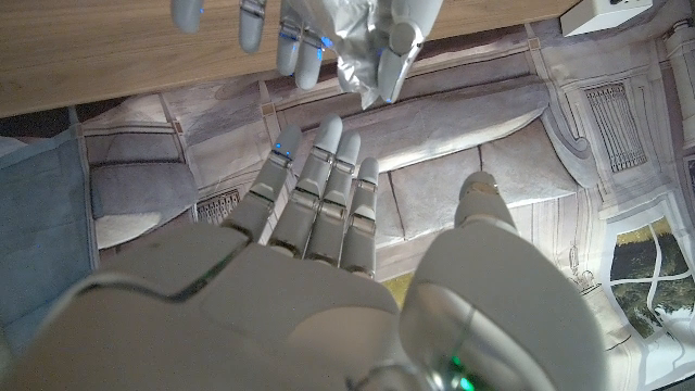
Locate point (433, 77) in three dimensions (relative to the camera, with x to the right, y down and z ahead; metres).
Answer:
(0.173, -0.248, 0.512)

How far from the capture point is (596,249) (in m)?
0.54

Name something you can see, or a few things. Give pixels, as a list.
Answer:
- foil [353, 49]

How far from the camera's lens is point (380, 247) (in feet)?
1.72

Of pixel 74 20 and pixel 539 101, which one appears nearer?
pixel 74 20

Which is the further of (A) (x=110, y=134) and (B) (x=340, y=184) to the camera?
(A) (x=110, y=134)

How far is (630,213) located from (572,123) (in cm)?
21.7

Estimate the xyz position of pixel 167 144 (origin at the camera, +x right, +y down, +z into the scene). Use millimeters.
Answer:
(-368, -109, 481)

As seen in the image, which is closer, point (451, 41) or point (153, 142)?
point (153, 142)

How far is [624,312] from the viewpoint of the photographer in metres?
0.55

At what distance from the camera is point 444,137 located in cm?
49.0

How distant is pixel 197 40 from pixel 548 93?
0.68 m

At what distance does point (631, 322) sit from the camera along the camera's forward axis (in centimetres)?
55.0

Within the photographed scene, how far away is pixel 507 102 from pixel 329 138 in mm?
528

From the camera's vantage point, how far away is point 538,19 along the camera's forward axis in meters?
0.54

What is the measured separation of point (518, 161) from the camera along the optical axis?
0.50 m

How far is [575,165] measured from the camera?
1.678 feet

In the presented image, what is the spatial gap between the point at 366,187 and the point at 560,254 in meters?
0.62
